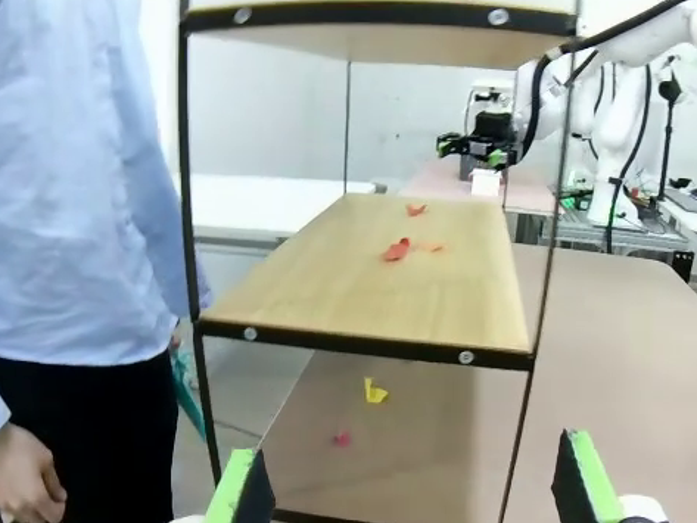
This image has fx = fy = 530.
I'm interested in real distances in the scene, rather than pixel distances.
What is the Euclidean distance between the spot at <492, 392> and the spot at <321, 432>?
approximately 18.8 cm
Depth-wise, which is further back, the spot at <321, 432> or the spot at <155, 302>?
the spot at <155, 302>
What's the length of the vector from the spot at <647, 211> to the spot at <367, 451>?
approximately 213.7 cm
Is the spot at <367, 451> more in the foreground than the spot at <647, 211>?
yes
